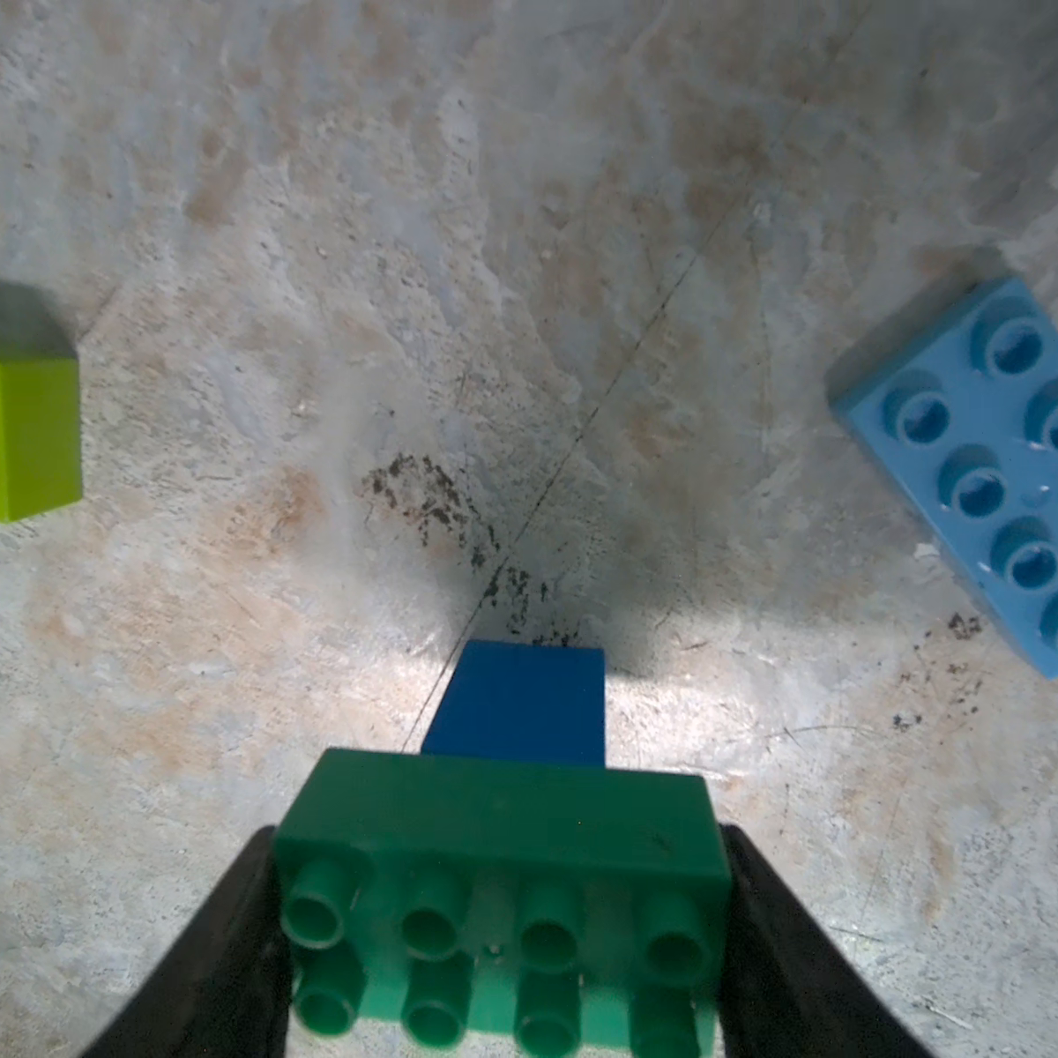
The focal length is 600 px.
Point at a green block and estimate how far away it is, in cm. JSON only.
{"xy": [505, 897], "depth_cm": 7.8}
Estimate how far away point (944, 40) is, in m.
0.097
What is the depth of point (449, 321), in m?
0.120
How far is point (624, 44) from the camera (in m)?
0.104
